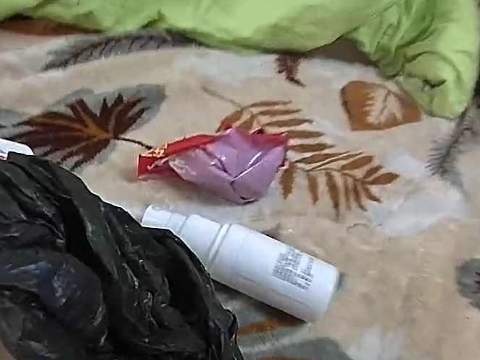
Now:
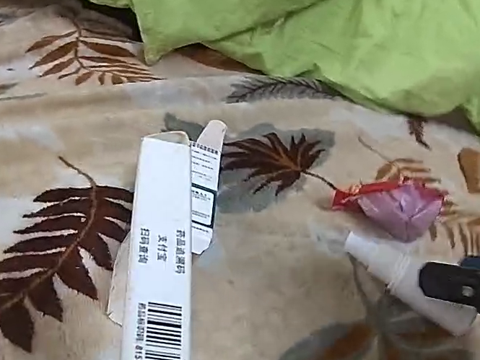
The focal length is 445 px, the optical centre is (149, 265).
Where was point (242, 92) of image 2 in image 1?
[62, 59]
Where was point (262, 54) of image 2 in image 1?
[94, 12]
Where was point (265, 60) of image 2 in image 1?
[99, 18]
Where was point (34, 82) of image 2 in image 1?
out of view
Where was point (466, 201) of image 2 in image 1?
[347, 141]
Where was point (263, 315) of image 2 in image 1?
hidden
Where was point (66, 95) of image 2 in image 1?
out of view
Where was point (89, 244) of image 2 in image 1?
out of view
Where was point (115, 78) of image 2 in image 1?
out of view
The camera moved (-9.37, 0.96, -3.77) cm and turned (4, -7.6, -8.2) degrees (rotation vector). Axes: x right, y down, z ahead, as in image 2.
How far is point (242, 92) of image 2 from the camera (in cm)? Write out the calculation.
Match in image 1: (62, 59)
Lens distortion: too large to triangulate
Depth by eye ≈ 39.7 cm
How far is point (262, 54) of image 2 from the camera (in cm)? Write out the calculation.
Match in image 1: (94, 12)
Lens distortion: too large to triangulate
Depth by eye ≈ 44.8 cm
